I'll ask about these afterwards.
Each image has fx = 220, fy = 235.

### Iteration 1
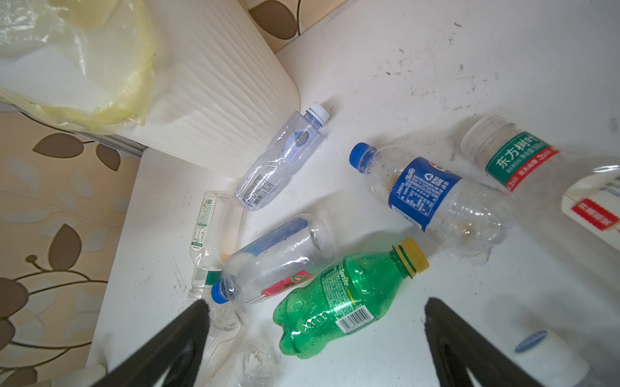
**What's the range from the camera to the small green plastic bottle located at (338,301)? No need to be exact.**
about 20 cm


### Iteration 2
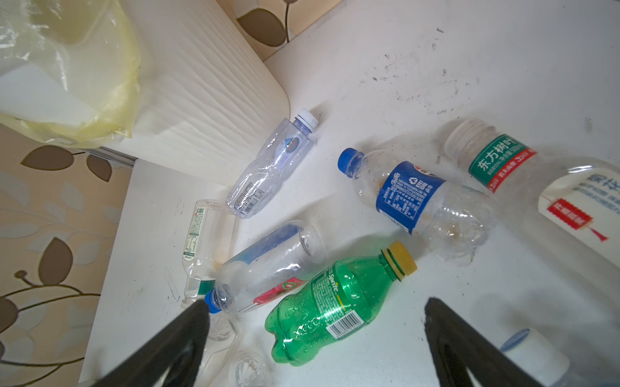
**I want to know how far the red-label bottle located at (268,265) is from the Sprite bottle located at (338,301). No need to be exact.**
about 9 cm


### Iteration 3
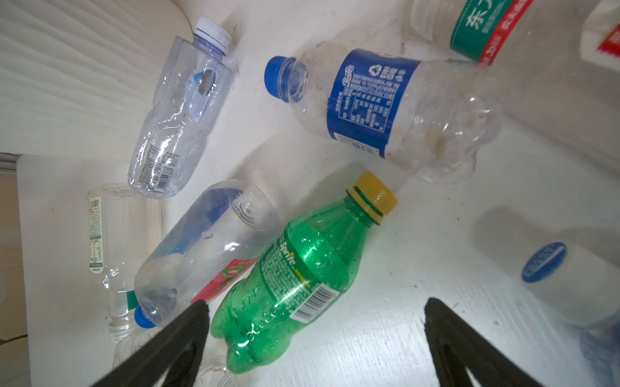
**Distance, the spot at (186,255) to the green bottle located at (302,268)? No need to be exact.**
about 10 cm

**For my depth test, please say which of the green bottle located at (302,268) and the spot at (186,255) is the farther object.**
the spot at (186,255)


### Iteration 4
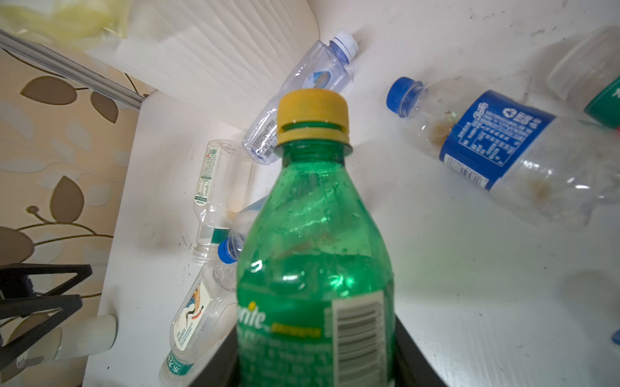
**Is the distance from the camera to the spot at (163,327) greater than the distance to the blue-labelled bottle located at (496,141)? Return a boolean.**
true

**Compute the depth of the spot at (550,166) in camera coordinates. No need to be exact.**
about 13 cm


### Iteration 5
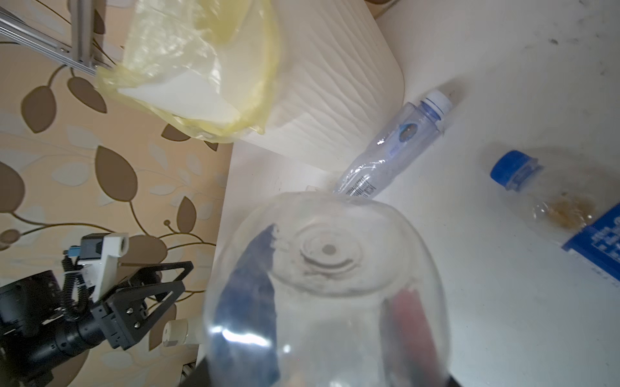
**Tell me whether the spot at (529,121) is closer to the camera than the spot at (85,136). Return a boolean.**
true

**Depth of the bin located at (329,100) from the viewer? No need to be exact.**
about 25 cm

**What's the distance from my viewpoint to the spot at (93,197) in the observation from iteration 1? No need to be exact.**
about 64 cm

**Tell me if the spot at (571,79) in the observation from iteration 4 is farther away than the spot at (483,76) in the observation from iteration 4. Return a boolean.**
false

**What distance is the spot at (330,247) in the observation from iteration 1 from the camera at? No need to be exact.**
about 27 cm

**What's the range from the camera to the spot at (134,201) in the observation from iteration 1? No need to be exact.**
about 66 cm

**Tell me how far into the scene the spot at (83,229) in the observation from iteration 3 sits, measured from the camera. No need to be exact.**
about 38 cm

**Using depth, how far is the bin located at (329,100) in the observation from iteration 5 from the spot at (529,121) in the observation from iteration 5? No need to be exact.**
about 21 cm

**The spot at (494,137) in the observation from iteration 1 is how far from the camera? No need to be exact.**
about 19 cm

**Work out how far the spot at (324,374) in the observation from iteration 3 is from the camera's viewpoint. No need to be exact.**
about 18 cm

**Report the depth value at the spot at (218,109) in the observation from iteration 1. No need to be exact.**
about 27 cm

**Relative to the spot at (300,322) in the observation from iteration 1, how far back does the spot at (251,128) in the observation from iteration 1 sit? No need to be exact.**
about 10 cm

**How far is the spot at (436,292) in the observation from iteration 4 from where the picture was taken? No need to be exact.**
about 19 cm

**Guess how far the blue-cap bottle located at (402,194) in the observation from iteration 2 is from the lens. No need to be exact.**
about 20 cm

